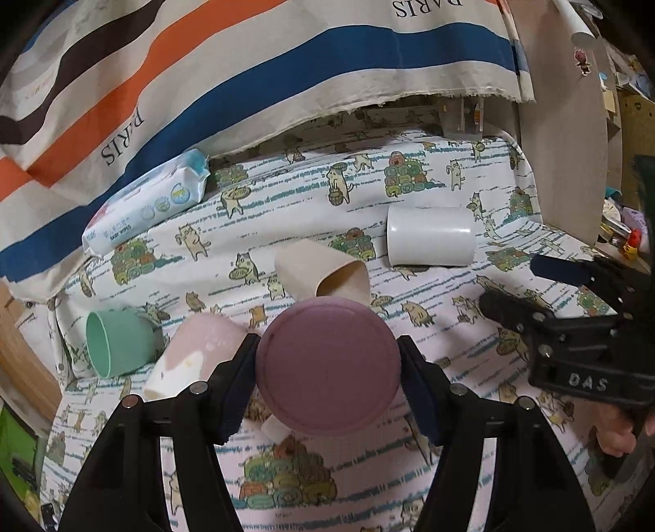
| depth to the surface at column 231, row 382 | 3.2 inches. |
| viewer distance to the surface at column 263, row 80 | 9.7 inches. |
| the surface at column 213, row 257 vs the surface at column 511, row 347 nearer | The surface at column 511, row 347. |
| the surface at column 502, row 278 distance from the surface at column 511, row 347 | 4.6 inches. |
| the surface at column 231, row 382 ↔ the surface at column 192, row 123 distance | 13.6 inches. |
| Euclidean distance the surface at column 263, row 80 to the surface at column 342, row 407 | 13.8 inches. |
